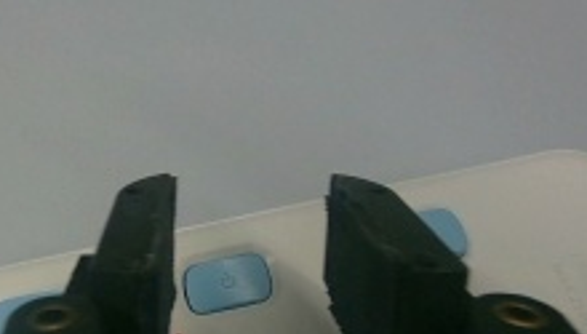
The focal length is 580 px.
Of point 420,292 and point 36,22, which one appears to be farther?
point 36,22

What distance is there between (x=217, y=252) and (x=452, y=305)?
6.3 centimetres

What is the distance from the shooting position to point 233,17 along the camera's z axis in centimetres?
21.4

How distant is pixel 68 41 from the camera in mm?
204

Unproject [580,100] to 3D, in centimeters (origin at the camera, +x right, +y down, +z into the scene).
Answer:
(8.7, -2.0, 19.6)

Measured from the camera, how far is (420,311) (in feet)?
0.24

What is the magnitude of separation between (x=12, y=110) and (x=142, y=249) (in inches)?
5.32

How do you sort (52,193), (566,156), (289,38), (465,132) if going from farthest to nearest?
(289,38)
(465,132)
(52,193)
(566,156)

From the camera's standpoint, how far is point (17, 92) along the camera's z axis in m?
0.19

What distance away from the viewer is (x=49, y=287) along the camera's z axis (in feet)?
0.38

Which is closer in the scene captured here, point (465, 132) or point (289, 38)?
point (465, 132)

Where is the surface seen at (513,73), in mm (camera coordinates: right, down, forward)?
(70, -30, 202)

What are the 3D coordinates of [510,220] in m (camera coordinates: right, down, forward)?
(0.046, 0.012, 0.135)

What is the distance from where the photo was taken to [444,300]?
7.4 centimetres

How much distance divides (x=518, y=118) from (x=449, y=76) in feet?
0.08

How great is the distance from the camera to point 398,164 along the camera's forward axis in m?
0.18

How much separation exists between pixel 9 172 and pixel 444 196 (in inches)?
4.97

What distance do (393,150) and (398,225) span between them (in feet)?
0.33

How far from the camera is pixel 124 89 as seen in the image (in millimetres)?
191

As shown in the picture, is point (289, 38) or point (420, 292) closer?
point (420, 292)

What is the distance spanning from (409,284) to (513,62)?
0.495 feet

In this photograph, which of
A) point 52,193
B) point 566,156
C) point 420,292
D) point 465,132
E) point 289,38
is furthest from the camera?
point 289,38

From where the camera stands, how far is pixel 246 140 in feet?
0.59
